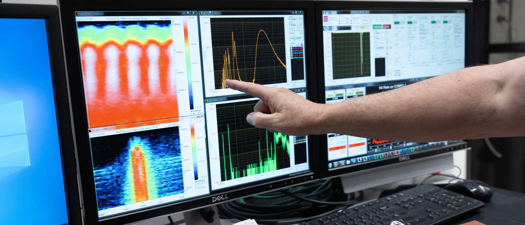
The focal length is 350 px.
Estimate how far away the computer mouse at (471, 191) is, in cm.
97.4
